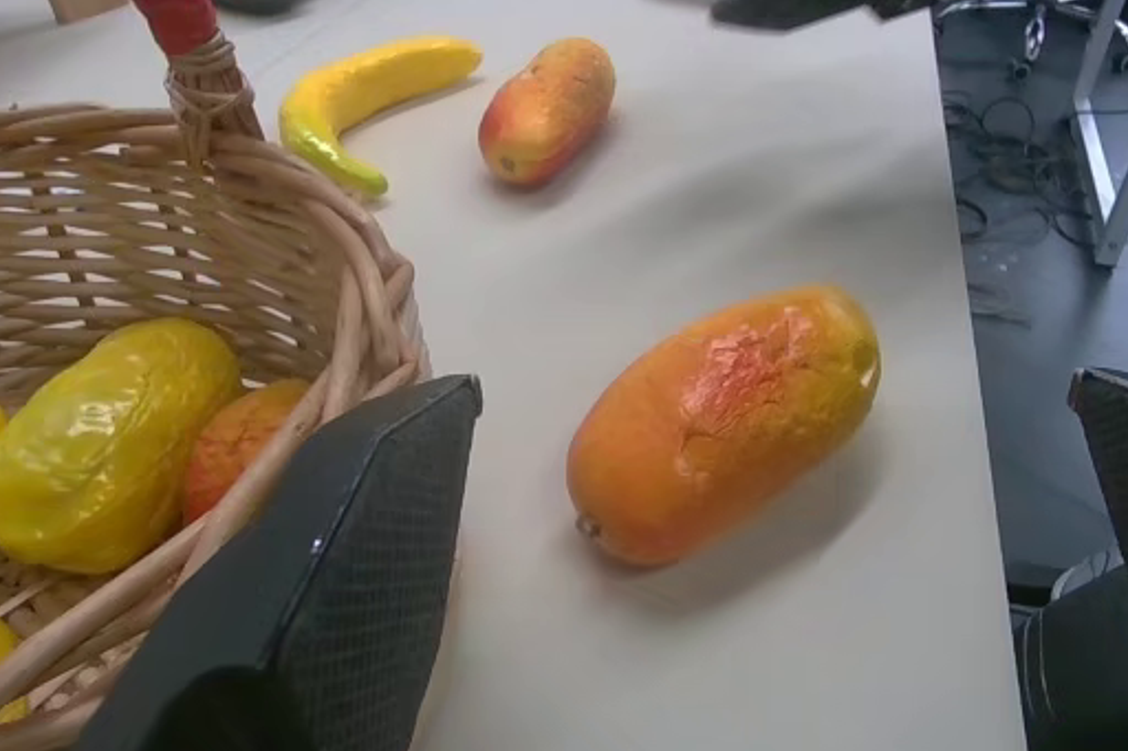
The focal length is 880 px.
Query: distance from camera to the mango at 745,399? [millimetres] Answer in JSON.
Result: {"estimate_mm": 228}
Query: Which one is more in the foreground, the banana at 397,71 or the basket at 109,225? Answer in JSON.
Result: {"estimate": "basket"}
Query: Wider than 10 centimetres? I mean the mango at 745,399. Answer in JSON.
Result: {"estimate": false}
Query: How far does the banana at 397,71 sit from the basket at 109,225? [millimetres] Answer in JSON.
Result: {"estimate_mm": 250}
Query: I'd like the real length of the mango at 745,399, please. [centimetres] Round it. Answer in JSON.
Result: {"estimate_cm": 10}
